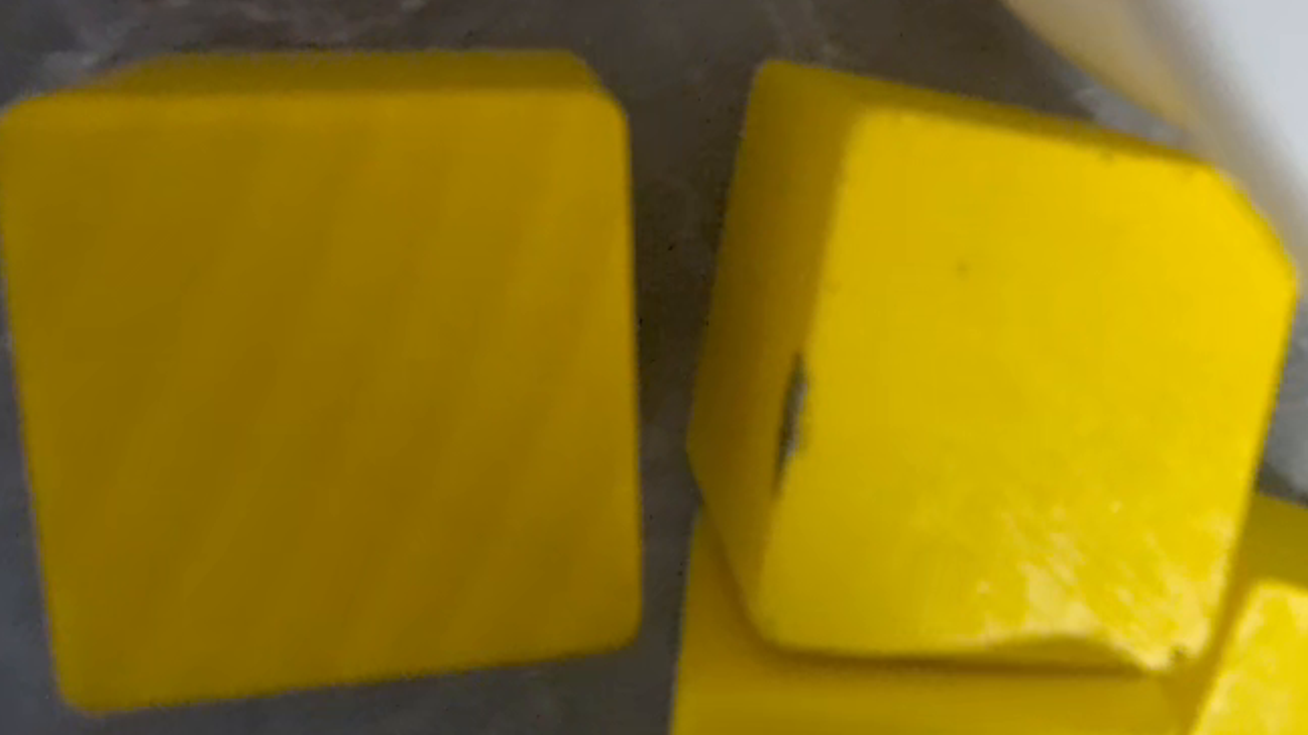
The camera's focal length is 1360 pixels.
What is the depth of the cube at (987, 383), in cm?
7.7
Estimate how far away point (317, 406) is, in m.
0.070
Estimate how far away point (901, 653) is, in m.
0.082
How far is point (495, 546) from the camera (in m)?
0.074
